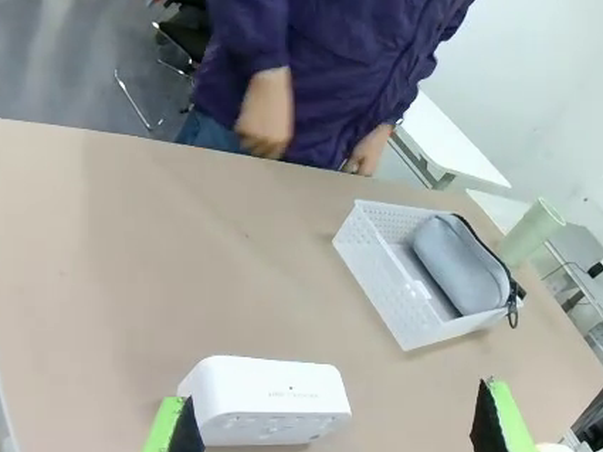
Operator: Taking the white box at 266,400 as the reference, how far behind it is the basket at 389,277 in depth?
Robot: 285 millimetres
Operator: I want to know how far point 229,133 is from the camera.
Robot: 868 millimetres
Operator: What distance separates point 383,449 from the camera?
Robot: 497 millimetres
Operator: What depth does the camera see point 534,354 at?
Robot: 868 millimetres
